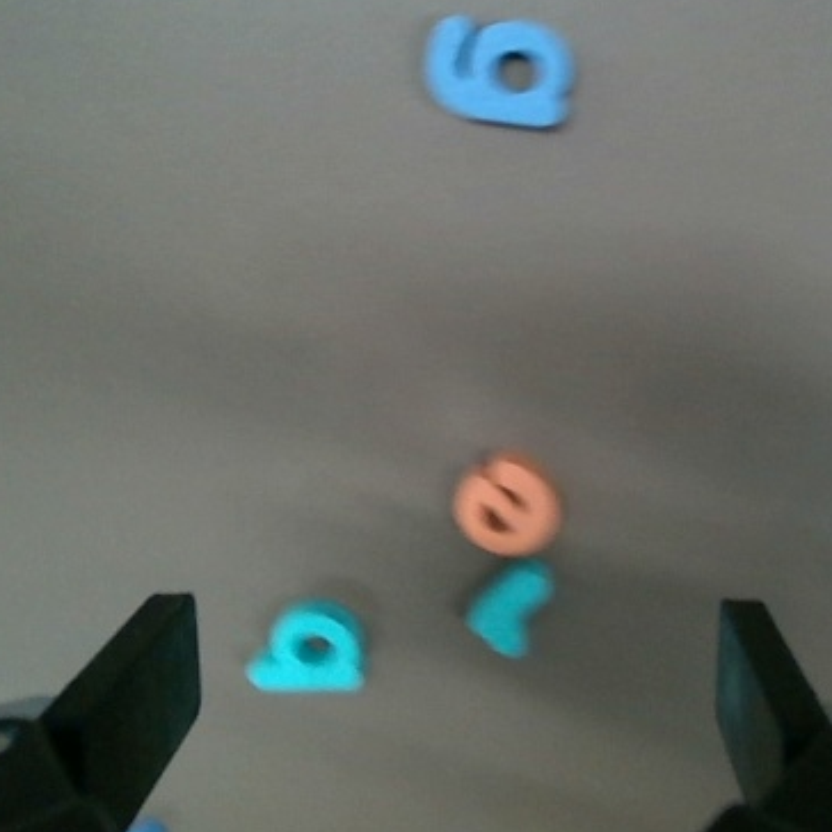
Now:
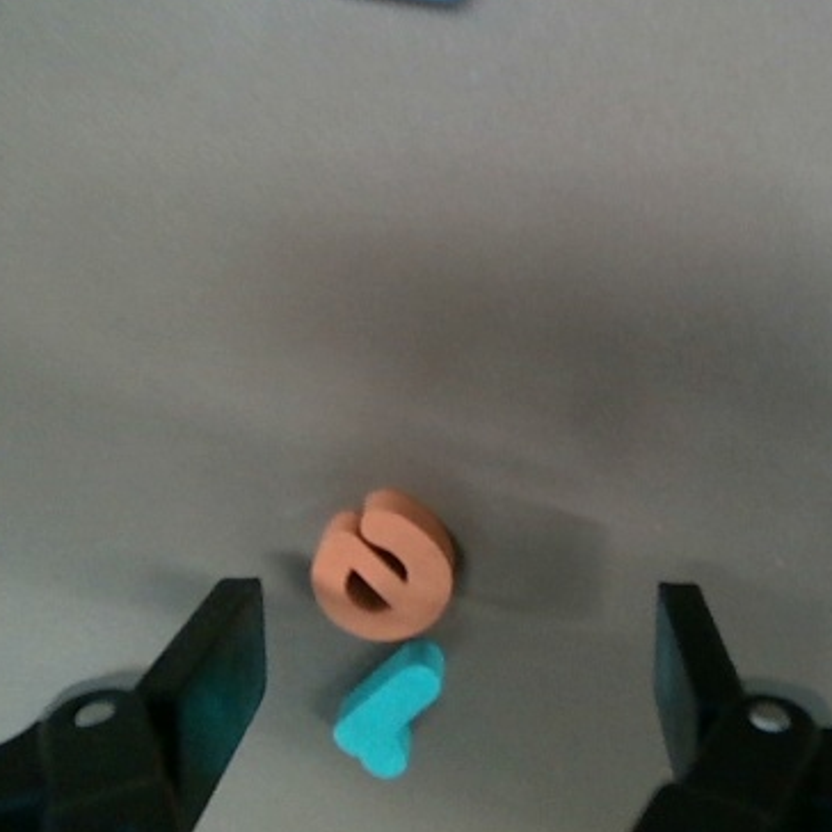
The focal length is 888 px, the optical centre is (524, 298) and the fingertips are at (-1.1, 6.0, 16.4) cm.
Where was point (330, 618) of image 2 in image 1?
[469, 536]
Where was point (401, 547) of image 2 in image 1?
[519, 490]
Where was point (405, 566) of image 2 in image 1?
[523, 503]
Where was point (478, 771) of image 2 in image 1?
[577, 657]
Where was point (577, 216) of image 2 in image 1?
[638, 264]
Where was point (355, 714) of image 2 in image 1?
[483, 607]
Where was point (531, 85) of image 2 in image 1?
[606, 180]
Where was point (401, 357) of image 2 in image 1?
[518, 358]
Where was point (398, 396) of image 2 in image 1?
[516, 386]
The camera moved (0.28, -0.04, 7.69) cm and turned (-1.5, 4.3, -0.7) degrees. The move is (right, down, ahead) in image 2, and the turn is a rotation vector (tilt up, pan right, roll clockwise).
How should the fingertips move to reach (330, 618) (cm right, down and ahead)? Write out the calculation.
In image 1: (469, 536)
Lens distortion: small
With the camera's turn undone = (469, 536) rotated by (1.5, -4.3, 0.7) degrees = (399, 512)
Parallax in y = 512 − 618 = -106 px
Pixels from centre = 512 − 298 = 214 px
Depth = (focal length × move down − pixels from centre × move ahead) / parallax = (888 × (-0.04) − 214 × 7.69) / (-106) = (-35.52 − 1645.66) / (-106) = -1681.18 / (-106) = 15.9 cm
Right of the camera = (x − centre x) × depth / focal length = (330 − 524) × 15.9 / 888 = -3.5 cm
Down from the camera = (y − centre y) × depth / focal length = (618 − 298) × 15.9 / 888 = 5.7 cm
Offset = (right, down, depth) − fingertips = (-3.5, 5.7, 15.9) − (-1.1, 6.0, 16.4) = (-2.4, -0.3, -0.5) cm
Between the fingers? maybe
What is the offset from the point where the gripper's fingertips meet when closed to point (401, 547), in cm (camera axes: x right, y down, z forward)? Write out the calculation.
In image 1: (519, 490)
Lens distortion: small
With the camera's turn undone = (519, 490) rotated by (1.5, -4.3, 0.7) degrees = (450, 466)
Parallax in y = 466 − 547 = -81 px
Pixels from centre = 466 − 298 = 168 px
Depth = (focal length × move down − pixels from centre × move ahead) / parallax = (888 × (-0.04) − 168 × 7.69) / (-81) = (-35.52 − 1291.92) / (-81) = -1327.44 / (-81) = 16.4 cm
Right of the camera = (x − centre x) × depth / focal length = (401 − 524) × 16.4 / 888 = -2.3 cm
Down from the camera = (y − centre y) × depth / focal length = (547 − 298) × 16.4 / 888 = 4.6 cm
Offset = (right, down, depth) − fingertips = (-2.3, 4.6, 16.4) − (-1.1, 6.0, 16.4) = (-1.2, -1.4, 0.0) cm
Between the fingers? maybe
